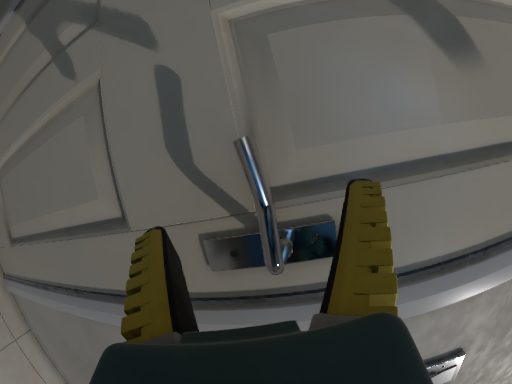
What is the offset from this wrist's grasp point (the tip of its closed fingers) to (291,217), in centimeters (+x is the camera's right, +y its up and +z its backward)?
(3.7, -0.7, -11.1)

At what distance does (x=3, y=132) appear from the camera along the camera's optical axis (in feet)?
1.187

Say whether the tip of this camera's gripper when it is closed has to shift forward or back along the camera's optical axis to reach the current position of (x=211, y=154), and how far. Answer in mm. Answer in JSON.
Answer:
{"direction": "forward", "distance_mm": 117}

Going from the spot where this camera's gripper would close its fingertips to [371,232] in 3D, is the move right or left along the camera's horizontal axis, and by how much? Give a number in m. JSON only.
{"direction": "right", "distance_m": 0.042}

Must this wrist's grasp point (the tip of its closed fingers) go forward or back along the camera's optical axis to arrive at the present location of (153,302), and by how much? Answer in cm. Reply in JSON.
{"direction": "back", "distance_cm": 6.2}

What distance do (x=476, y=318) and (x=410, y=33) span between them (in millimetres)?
396

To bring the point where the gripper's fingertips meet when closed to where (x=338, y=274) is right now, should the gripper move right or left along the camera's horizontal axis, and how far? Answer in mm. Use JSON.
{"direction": "right", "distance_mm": 26}

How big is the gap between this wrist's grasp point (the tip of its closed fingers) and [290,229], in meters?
0.115

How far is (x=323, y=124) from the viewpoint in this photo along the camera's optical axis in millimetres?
230

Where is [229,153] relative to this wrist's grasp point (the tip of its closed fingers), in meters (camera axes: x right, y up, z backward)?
(-0.028, 0.060, -0.112)

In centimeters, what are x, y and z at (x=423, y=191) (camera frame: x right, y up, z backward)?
(17.8, 0.1, -21.5)

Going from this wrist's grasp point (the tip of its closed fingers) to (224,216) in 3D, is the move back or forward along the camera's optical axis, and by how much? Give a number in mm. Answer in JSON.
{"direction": "forward", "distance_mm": 127}

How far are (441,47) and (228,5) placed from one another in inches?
9.84

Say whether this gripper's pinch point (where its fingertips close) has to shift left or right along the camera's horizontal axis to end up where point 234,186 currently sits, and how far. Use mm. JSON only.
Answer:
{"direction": "left", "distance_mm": 23}

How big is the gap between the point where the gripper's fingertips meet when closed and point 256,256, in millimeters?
132

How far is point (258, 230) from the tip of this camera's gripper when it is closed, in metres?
0.123

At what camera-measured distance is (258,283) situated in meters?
0.272

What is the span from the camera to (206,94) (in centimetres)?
24.5

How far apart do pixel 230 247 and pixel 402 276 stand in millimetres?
204

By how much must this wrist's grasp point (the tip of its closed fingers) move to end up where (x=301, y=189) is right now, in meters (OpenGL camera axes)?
(0.048, 0.022, -0.114)
